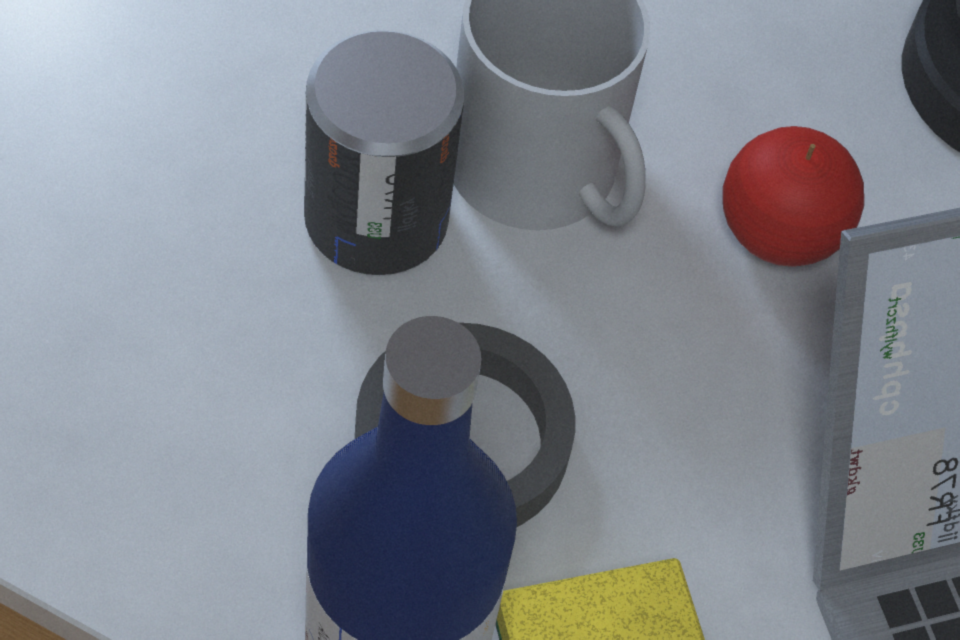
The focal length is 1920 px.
**Pick the farther one: the bottle @ [412, 506] or the surface at [93, 80].**
the surface at [93, 80]

**Which one is closer up, the surface at [849, 557] or the surface at [300, 66]?**
the surface at [849, 557]

**The mug @ [545, 133]: more than 0.62 m from the lens or not?**
yes

**Can you measure the can @ [380, 151] to the bottle @ [412, 506] in meters?**
0.270 m

**Of the two, the surface at [930, 237] and the surface at [728, 30], which one is farther back?**
the surface at [728, 30]

**Distance, the surface at [300, 66] to the mug @ [545, 133] in meters?**
0.177 m

**please estimate depth for the can @ [380, 151]
(Unit: meters)**
0.876 m

**In this picture, how far from the camera is the surface at [818, 34] in meters?**
1.077 m

